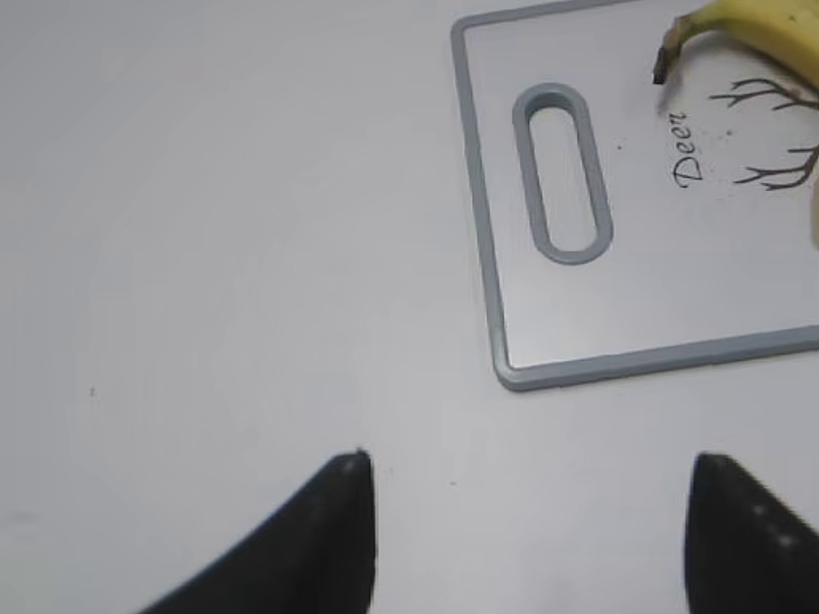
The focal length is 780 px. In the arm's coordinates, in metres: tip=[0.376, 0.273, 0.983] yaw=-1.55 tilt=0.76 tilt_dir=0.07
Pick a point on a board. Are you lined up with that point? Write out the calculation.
Board: at (636, 304)
Going straight down, the gripper lands at: (542, 591)
Offset right in the image ≈ 0.046 m
Offset up in the image ≈ 0.126 m
Image right, in the arm's axes = (cos(yaw), sin(yaw)) = (cos(-1.55), sin(-1.55)) = (0.021, -1.000)
Image up, in the arm's axes = (-sin(yaw), cos(yaw)) = (1.000, 0.021)
Move = offset right · image right + offset up · image up = 0.046 · (0.021, -1.000) + 0.126 · (1.000, 0.021) = (0.127, -0.043) m
New position = tip + move = (0.376, 0.273) + (0.127, -0.043) = (0.503, 0.230) m
Distance to move = √(0.127² + (-0.043)²) = 0.134 m
Lined up (within 0.02 m)? 0.134 ≥ 0.02, so no
